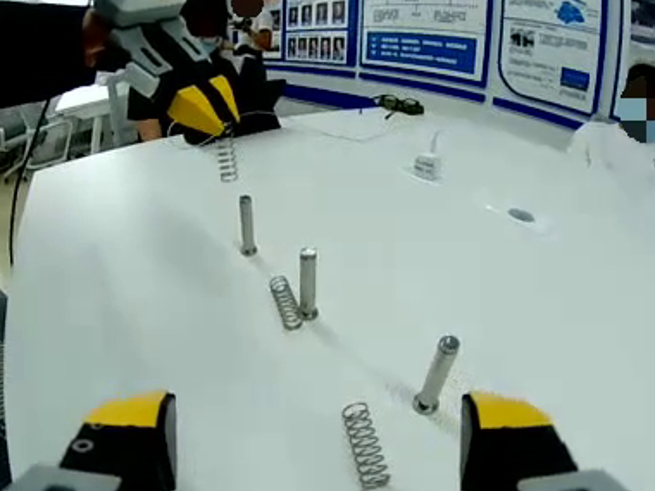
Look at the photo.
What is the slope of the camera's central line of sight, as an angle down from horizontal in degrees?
31
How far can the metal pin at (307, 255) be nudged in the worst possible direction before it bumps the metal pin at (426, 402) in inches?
4.0
